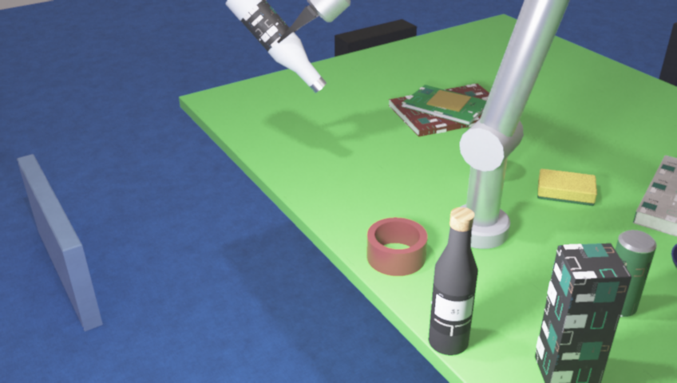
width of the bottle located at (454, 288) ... 0.06 m
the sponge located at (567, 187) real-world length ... 0.10 m
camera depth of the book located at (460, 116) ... 1.59 m
